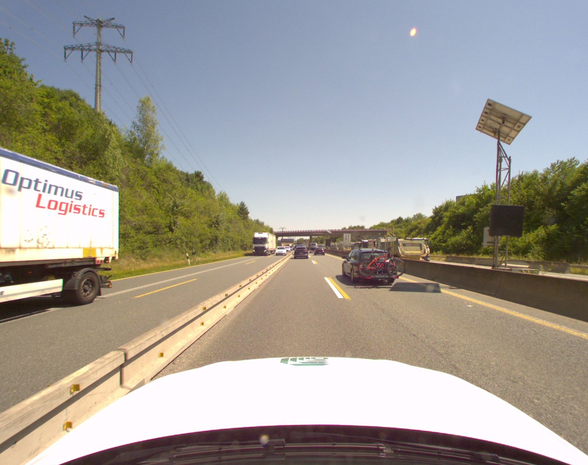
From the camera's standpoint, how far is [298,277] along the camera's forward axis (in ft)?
48.5

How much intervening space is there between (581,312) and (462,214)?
59855 millimetres

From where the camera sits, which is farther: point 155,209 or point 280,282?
point 155,209

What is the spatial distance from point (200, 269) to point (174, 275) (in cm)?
395

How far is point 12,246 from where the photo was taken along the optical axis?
19.6ft

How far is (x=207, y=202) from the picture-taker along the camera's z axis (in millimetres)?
56965

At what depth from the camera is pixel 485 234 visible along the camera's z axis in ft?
36.9

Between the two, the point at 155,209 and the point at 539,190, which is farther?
the point at 539,190

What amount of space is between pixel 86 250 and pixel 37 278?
119 centimetres

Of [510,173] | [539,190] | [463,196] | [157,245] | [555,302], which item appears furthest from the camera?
[463,196]

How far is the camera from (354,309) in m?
7.03

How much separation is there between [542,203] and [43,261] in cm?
5152

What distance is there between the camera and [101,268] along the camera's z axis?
8854mm

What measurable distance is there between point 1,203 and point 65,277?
2.81m

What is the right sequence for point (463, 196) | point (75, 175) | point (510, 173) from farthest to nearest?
point (463, 196)
point (510, 173)
point (75, 175)

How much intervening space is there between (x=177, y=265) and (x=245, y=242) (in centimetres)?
4019

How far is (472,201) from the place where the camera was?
57457mm

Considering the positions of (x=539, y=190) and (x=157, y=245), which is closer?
(x=157, y=245)

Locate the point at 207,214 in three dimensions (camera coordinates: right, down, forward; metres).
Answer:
(-14.14, -2.87, 48.78)

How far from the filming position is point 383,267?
1085 cm

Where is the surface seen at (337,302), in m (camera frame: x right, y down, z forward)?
(1.18, 1.88, 7.95)

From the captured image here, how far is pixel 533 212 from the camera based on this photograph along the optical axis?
142ft

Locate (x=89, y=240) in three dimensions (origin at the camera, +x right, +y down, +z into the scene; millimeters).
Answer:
(-5553, 231, 8164)
